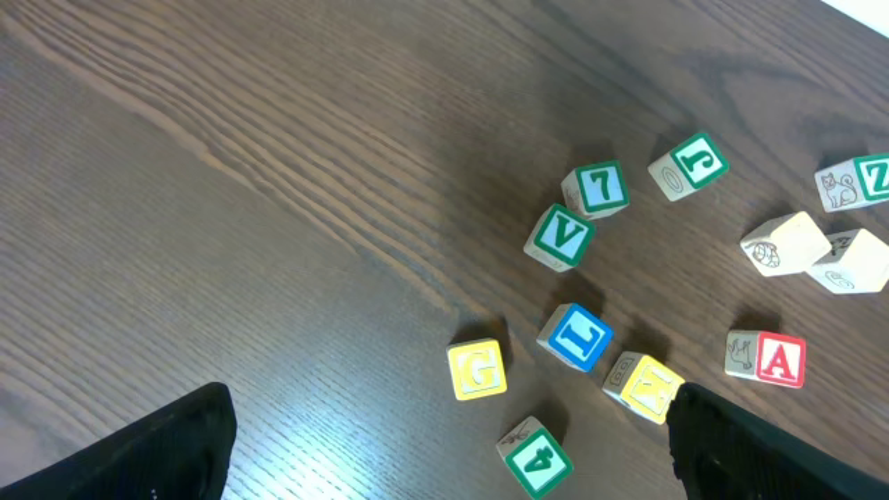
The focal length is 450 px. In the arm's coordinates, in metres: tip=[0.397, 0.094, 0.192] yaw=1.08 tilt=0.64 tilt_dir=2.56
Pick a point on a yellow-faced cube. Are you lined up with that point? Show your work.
Yellow-faced cube: pixel (474, 356)
Where the gripper would land, going straight down: (426, 357)
Offset right in the picture ≈ 0.026 m
Offset up in the picture ≈ 0.002 m
Picture right, in the arm's axes = (cos(yaw), sin(yaw)) = (cos(1.08), sin(1.08)) = (0.471, 0.882)
Picture up, in the arm's axes = (-sin(yaw), cos(yaw)) = (-0.882, 0.471)
Move = offset right × picture right + offset up × picture up = 0.026 × (0.471, 0.882) + 0.002 × (-0.882, 0.471) = (0.010, 0.024) m
Target = tip + move = (0.397, 0.094) + (0.010, 0.024) = (0.407, 0.118) m
Distance to move = √(0.010² + 0.024²) = 0.026 m
Lined up (within 0.02 m)? 0.026 ≥ 0.02, so no
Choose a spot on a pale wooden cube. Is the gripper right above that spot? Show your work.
Pale wooden cube: pixel (850, 270)
Where the gripper would land, going straight down: (426, 357)
Offset right in the picture ≈ 0.263 m
Offset up in the picture ≈ 0.055 m
Picture right, in the arm's axes = (cos(yaw), sin(yaw)) = (cos(1.08), sin(1.08)) = (0.471, 0.882)
Picture up, in the arm's axes = (-sin(yaw), cos(yaw)) = (-0.882, 0.471)
Move = offset right × picture right + offset up × picture up = 0.263 × (0.471, 0.882) + 0.055 × (-0.882, 0.471) = (0.075, 0.258) m
Target = tip + move = (0.397, 0.094) + (0.075, 0.258) = (0.472, 0.352) m
Distance to move = √(0.075² + 0.258²) = 0.269 m
Lined up (within 0.02 m)? 0.269 ≥ 0.02, so no
